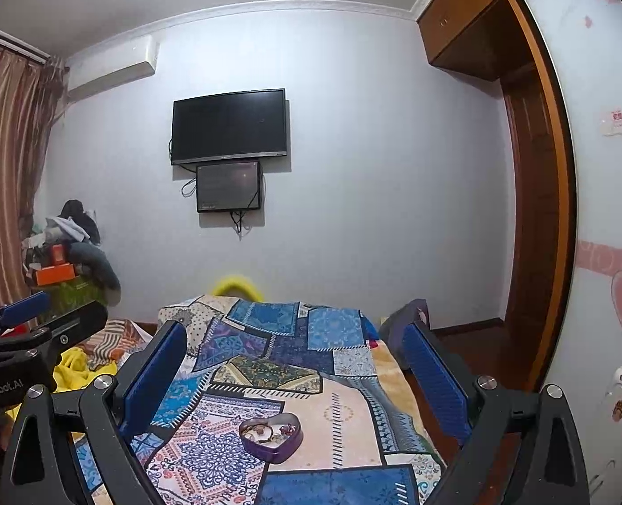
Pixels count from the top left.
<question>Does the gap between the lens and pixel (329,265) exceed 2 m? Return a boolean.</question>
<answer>False</answer>
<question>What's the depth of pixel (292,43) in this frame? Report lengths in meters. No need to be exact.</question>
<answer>1.5</answer>
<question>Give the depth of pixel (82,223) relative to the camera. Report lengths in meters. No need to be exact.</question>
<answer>1.4</answer>
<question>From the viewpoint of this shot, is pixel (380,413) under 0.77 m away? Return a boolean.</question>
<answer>True</answer>
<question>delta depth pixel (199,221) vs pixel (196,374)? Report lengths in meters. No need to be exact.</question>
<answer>1.0</answer>
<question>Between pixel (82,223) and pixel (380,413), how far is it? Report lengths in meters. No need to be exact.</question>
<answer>2.1</answer>
